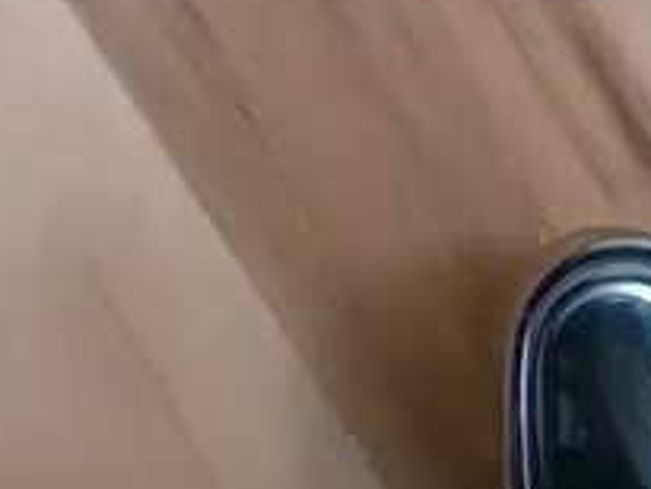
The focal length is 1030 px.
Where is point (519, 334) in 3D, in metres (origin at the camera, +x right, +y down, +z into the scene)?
(0.019, 0.009, 0.098)

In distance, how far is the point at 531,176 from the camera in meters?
0.108

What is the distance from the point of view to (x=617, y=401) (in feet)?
0.310

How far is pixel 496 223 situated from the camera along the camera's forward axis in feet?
0.359

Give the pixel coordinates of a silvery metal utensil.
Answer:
(611, 404)

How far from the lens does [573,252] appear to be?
97 millimetres

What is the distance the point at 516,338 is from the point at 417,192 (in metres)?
0.021

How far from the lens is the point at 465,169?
10.9 cm

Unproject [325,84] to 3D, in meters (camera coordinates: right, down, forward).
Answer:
(0.001, -0.016, 0.110)

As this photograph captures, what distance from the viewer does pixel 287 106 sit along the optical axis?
0.366ft

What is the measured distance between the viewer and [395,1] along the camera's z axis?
107 mm

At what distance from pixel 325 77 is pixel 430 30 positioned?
12 millimetres

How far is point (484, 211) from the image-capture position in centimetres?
11.0
